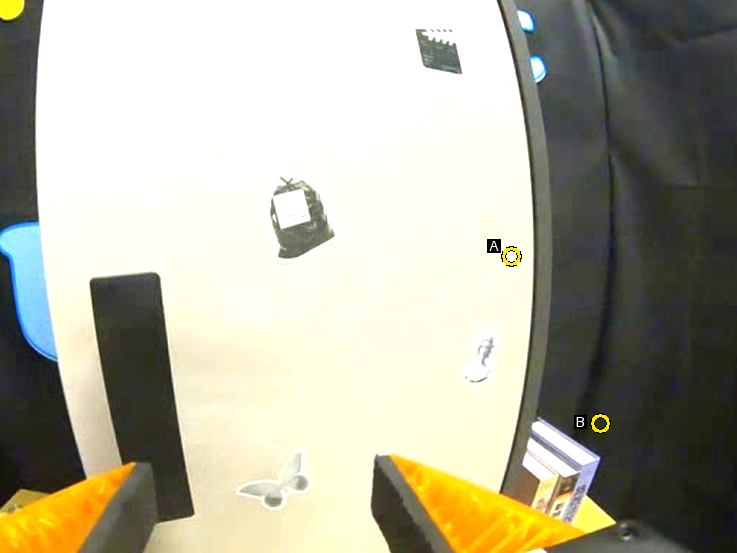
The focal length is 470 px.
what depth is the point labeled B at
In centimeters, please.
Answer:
113.7 centimeters
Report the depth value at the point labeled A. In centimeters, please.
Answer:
36.8 centimeters
